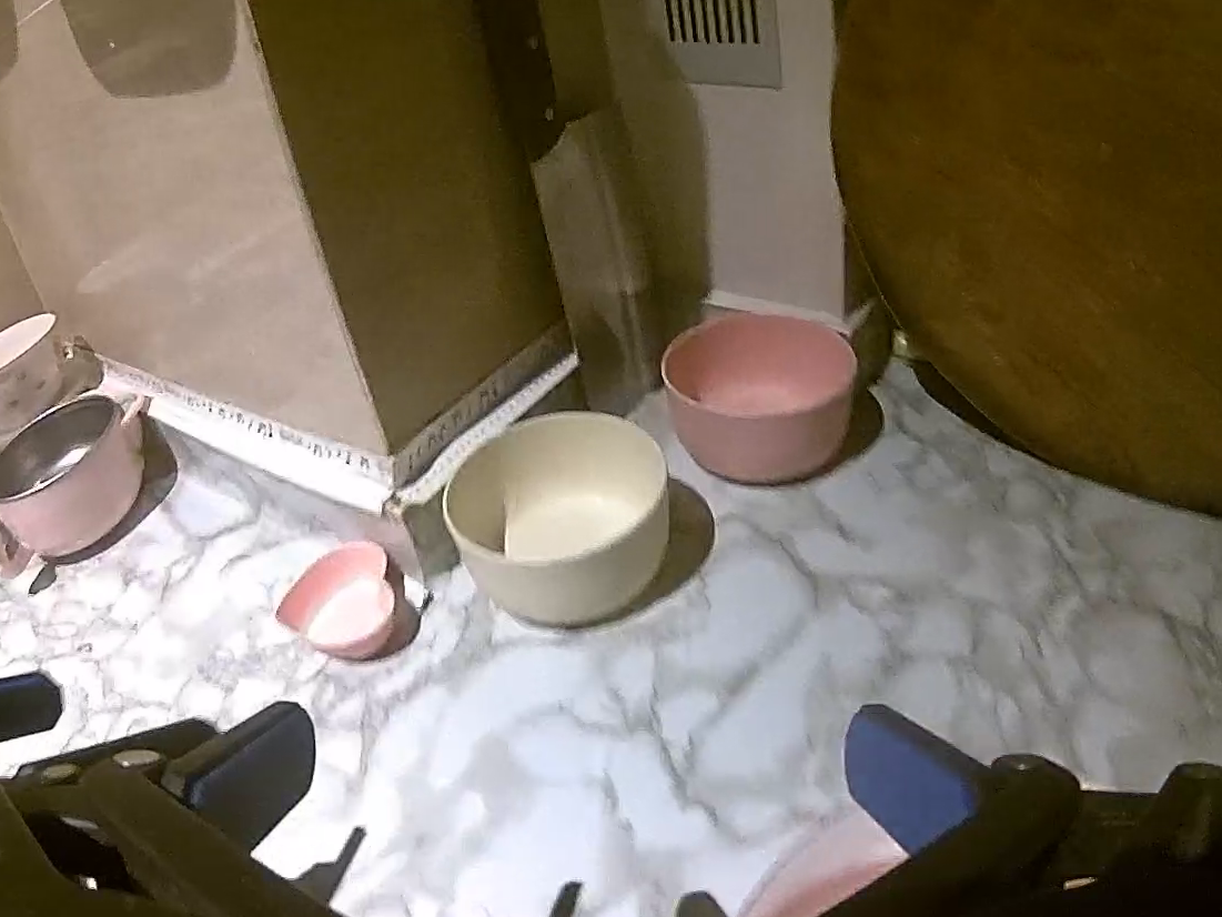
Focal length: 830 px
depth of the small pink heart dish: 45.8 cm.
